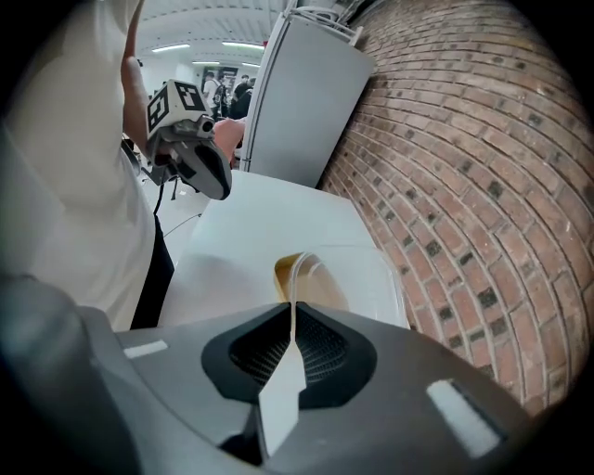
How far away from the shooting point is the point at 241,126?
2.888 feet

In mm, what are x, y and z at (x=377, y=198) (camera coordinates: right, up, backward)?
(348, 147, -538)

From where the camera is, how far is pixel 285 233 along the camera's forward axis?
1.321ft

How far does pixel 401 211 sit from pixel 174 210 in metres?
1.657

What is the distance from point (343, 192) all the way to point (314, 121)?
0.449m

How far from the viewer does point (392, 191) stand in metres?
0.467

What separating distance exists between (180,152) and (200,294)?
24.1 centimetres

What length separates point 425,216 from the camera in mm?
337

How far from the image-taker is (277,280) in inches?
9.86

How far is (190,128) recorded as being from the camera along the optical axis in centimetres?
14.3

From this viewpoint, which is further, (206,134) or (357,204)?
(357,204)

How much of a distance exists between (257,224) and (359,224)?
16.87 inches

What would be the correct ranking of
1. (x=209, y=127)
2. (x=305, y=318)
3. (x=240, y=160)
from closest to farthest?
(x=305, y=318) → (x=209, y=127) → (x=240, y=160)

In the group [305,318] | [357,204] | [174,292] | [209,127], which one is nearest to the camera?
[305,318]

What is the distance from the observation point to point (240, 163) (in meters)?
0.787

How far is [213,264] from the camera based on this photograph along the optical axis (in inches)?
10.71

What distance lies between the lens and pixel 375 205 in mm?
543

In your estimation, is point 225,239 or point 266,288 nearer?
point 266,288

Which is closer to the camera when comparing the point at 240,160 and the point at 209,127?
the point at 209,127

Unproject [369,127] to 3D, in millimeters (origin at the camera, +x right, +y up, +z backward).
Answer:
(394, 561, -586)

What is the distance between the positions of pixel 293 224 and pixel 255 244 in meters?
0.144

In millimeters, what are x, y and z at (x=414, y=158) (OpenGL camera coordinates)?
(420, 266, -371)

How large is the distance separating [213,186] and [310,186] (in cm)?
89.9
